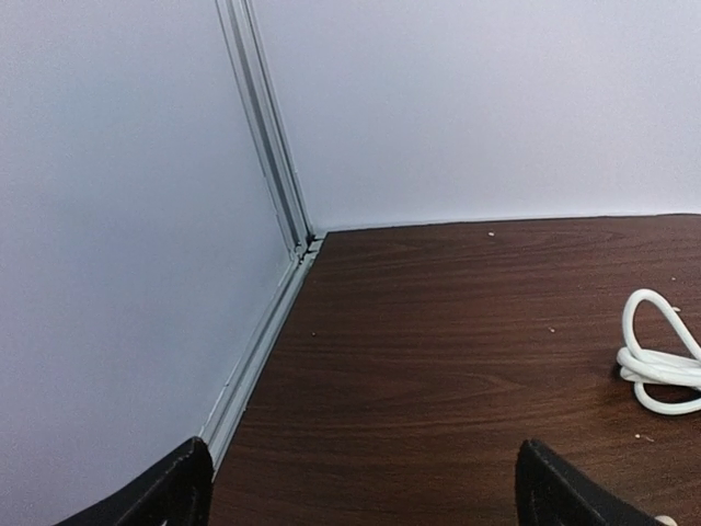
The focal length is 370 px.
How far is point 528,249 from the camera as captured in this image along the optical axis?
0.360 metres

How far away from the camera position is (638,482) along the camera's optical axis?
0.149 meters

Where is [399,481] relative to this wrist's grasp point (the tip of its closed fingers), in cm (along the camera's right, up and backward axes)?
(2.2, -7.0, -10.2)

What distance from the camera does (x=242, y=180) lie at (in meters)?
0.390

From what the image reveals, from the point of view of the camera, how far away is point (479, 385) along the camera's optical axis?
0.240 meters

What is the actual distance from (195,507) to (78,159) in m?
0.216

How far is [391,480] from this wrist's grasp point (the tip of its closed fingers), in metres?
0.126

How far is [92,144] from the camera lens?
0.190 meters

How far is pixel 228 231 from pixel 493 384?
0.936ft

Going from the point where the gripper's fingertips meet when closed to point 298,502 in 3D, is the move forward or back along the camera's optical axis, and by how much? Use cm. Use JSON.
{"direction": "forward", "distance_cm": 10.0}

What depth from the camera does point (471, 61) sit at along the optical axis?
345 millimetres

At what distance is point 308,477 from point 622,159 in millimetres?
473

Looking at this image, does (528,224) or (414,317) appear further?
(528,224)

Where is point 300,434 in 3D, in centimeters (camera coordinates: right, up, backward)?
(-4.1, -11.0, -23.5)

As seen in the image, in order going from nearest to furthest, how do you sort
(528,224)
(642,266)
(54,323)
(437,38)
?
(54,323) → (642,266) → (437,38) → (528,224)

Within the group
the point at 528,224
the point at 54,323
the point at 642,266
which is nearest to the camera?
the point at 54,323

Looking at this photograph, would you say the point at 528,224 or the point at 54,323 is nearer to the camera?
the point at 54,323

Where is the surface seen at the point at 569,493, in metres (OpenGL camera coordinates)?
(0.046, -0.048, -0.063)

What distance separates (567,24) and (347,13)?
0.244 meters

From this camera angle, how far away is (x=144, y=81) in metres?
0.233

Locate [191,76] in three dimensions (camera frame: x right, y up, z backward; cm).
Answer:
(-16.1, 18.9, -29.3)

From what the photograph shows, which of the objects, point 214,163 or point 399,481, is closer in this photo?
point 399,481

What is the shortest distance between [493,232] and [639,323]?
7.65 inches

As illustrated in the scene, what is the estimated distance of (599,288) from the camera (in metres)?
0.287

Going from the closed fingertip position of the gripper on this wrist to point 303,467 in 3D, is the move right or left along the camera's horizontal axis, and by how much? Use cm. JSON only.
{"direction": "left", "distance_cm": 3.7}

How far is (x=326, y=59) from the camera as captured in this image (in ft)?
1.222

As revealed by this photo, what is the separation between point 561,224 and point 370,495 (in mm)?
356
